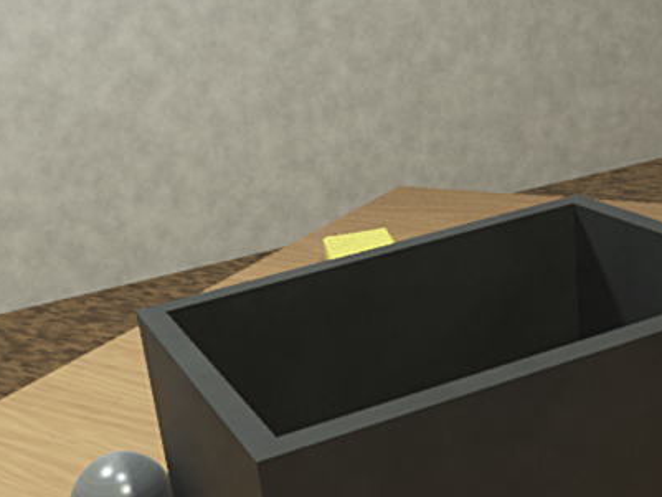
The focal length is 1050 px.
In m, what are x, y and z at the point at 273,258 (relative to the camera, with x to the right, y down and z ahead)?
(-0.065, 0.011, 1.173)

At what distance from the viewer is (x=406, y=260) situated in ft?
2.080

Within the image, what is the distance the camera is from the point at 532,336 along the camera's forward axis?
2.256 feet

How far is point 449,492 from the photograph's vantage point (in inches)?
17.83

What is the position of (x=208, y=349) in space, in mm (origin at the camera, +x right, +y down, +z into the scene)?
(-70, 58, 595)

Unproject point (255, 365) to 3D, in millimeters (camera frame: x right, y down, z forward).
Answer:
(-44, 69, 610)

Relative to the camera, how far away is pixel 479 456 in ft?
1.491

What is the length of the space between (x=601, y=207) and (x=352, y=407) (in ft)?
0.655

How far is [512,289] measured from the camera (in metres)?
0.672

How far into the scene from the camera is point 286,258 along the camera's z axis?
116.7cm

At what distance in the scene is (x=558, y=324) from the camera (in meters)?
0.694

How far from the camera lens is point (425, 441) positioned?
44.1 cm

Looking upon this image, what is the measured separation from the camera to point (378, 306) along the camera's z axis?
0.634m
